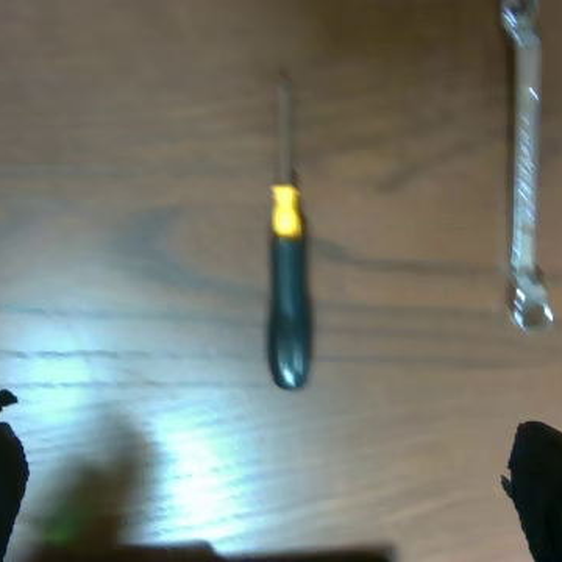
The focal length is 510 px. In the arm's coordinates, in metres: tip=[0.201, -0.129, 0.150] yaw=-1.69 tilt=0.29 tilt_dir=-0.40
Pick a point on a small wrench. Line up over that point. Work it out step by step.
Small wrench: at (533, 314)
Spot straight below the gripper: (236, 299)
Gap right in the image ≈ 0.149 m
Gap up in the image ≈ -0.007 m
Image right, in the arm's axes = (cos(yaw), sin(yaw)) = (cos(-1.69), sin(-1.69)) = (-0.119, -0.993)
Image up, in the arm's axes = (-sin(yaw), cos(yaw)) = (0.993, -0.119)
Move = gap right × image right + gap up × image up = 0.149 × (-0.119, -0.993) + (-0.007) × (0.993, -0.119) = (-0.025, -0.147) m
Target = tip + move = (0.201, -0.129) + (-0.025, -0.147) = (0.176, -0.276) m
Distance to move = √((-0.025)² + (-0.147)²) = 0.149 m
Already lined up (within 0.02 m)? 0.149 ≥ 0.02, so no
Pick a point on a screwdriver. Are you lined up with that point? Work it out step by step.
Screwdriver: at (289, 330)
Spot straight below the gripper: (236, 299)
Gap right in the image ≈ 0.025 m
Gap up in the image ≈ -0.013 m
Image right, in the arm's axes = (cos(yaw), sin(yaw)) = (cos(-1.69), sin(-1.69)) = (-0.119, -0.993)
Image up, in the arm's axes = (-sin(yaw), cos(yaw)) = (0.993, -0.119)
Move = gap right × image right + gap up × image up = 0.025 × (-0.119, -0.993) + (-0.013) × (0.993, -0.119) = (-0.016, -0.023) m
Target = tip + move = (0.201, -0.129) + (-0.016, -0.023) = (0.185, -0.152) m
Distance to move = √((-0.016)² + (-0.023)²) = 0.028 m
Lined up (within 0.02 m)? 0.028 ≥ 0.02, so no
